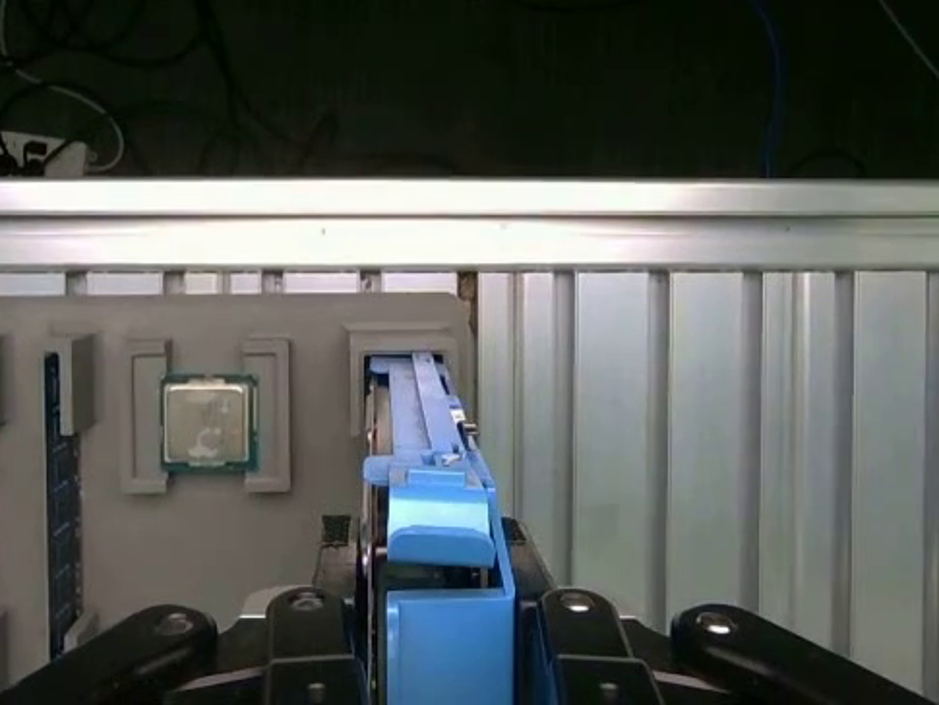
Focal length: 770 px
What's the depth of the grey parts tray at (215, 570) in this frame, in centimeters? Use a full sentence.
From the lens, the grey parts tray at (215, 570) is about 30.7 centimeters away.
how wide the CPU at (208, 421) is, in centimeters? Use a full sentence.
To fit around the CPU at (208, 421), the fingers should spread 3.6 centimeters.
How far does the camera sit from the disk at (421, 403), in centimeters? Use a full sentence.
The disk at (421, 403) lies at roughly 20.3 centimeters from the camera.
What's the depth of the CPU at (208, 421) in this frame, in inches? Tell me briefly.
The depth of the CPU at (208, 421) is 11.5 inches.
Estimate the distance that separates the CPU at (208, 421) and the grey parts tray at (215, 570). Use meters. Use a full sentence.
The vector from the CPU at (208, 421) to the grey parts tray at (215, 570) has a length of 0.065 meters.
